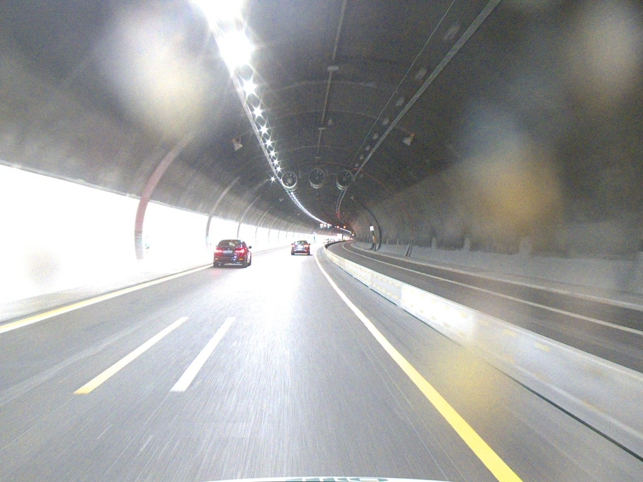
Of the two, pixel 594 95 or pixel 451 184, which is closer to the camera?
pixel 594 95

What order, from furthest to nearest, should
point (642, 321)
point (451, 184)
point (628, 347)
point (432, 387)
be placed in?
point (451, 184) → point (642, 321) → point (628, 347) → point (432, 387)

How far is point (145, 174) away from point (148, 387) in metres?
20.5

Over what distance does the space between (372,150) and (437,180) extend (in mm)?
6927

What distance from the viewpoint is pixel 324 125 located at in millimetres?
38119

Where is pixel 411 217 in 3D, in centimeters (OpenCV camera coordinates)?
(790, -200, 5727)

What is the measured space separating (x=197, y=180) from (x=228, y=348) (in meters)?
28.1

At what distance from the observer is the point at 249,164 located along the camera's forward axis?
150ft

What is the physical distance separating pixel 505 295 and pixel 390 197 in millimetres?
42539

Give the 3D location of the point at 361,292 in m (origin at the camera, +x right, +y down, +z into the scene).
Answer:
(1.18, 1.46, 19.30)

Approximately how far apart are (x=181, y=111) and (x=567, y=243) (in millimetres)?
14993

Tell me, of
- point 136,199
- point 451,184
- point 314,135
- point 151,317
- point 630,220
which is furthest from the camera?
point 314,135

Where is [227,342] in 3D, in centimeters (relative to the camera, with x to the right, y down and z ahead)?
(-141, 145, 967)

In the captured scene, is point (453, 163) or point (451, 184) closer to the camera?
point (453, 163)

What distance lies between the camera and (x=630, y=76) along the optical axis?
1629 centimetres

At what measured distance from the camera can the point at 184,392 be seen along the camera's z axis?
6495 millimetres

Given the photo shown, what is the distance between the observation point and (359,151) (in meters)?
48.0

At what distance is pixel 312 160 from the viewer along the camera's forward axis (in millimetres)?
56811

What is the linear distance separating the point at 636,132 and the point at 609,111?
3.05 feet

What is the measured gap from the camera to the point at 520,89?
21.4 meters

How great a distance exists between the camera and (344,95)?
102 ft

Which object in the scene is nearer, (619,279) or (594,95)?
(594,95)

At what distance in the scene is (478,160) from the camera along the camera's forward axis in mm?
30777
